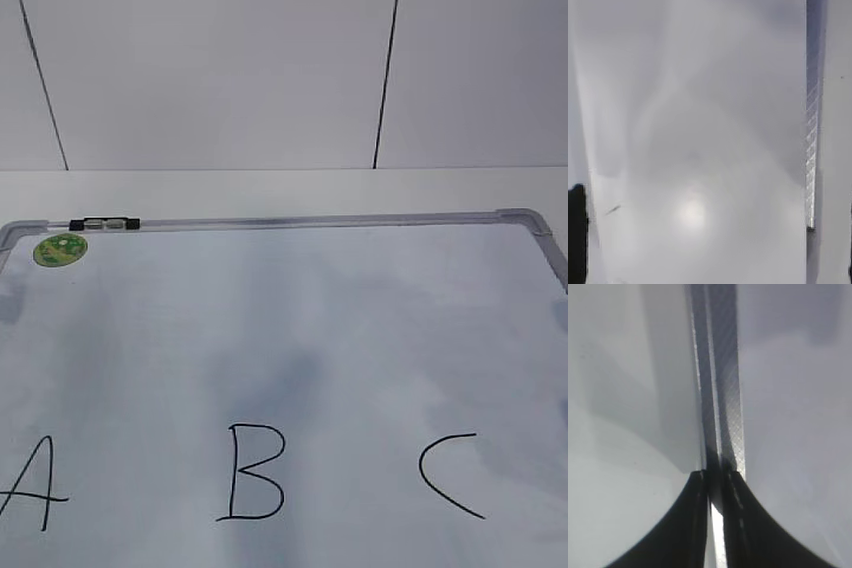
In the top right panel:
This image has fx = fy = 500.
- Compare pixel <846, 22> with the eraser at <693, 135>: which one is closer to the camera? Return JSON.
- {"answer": "eraser at <693, 135>"}
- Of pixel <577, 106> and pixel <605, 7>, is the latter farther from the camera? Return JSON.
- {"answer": false}
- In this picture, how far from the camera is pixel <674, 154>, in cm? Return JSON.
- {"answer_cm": 13.6}
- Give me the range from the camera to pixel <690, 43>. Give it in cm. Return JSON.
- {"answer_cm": 12.7}
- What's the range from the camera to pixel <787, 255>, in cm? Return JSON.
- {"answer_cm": 14.6}
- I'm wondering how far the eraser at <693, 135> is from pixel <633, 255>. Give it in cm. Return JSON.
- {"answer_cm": 4.3}
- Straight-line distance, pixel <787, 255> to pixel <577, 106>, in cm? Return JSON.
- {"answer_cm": 8.3}
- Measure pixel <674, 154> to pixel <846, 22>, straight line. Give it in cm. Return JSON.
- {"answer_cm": 7.3}
